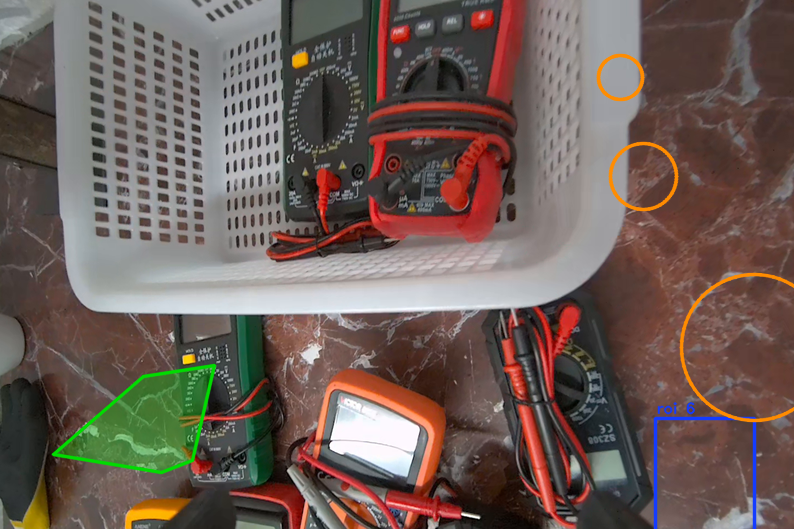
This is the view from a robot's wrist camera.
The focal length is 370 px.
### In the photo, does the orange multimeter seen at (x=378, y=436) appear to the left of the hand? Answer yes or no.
yes

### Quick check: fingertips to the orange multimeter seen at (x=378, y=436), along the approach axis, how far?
around 4.3 in

